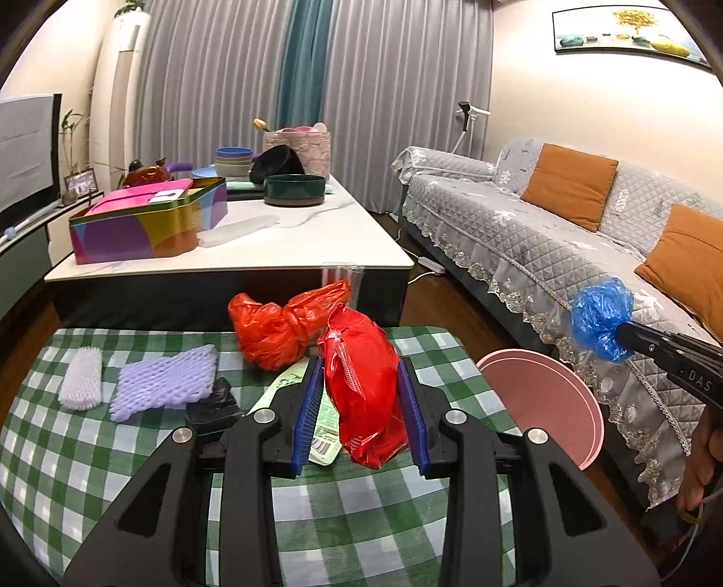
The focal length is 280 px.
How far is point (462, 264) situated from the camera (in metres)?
1.087

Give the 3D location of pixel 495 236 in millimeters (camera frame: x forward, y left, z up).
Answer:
(883, -467, 204)

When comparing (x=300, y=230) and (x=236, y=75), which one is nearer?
(x=300, y=230)

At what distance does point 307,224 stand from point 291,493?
1.313ft

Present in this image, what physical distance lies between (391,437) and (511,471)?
54mm

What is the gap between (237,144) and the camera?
169.3 cm

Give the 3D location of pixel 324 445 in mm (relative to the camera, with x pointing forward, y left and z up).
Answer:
(219, 33, -133)

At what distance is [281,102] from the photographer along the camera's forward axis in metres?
1.584

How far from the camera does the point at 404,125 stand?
190.4cm

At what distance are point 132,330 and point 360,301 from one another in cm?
34.1

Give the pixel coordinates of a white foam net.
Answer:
[82,379]

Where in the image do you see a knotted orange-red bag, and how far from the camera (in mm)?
(280,325), 285 mm

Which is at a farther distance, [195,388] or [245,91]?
[245,91]

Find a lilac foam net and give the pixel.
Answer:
[163, 384]

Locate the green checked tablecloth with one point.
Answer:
(136, 452)

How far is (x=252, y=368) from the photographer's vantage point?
0.990 feet

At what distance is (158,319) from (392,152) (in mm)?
2125

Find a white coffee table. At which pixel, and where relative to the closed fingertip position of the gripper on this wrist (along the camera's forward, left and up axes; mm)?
(271, 244), offset (235, 124, 104)

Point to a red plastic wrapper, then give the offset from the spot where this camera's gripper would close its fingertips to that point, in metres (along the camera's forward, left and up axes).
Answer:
[366, 389], offset (-0.030, -0.002, -0.001)

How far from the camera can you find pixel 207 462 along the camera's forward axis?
6.1 centimetres

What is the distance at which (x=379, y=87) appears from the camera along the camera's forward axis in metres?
1.706

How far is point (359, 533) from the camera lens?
0.515ft

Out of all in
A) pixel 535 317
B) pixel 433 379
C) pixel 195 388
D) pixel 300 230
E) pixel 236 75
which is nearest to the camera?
pixel 195 388
